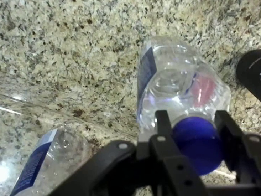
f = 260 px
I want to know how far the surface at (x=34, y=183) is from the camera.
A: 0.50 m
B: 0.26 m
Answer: B: 0.26 m
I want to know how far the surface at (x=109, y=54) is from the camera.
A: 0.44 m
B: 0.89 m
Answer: A: 0.44 m
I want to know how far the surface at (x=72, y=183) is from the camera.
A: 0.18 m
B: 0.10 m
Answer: B: 0.10 m
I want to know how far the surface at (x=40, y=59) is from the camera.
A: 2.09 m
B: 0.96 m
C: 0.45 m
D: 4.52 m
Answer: C: 0.45 m
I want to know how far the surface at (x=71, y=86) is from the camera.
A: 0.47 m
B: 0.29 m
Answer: A: 0.47 m
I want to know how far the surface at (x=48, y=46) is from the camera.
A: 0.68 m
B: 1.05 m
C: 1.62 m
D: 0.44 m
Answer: D: 0.44 m
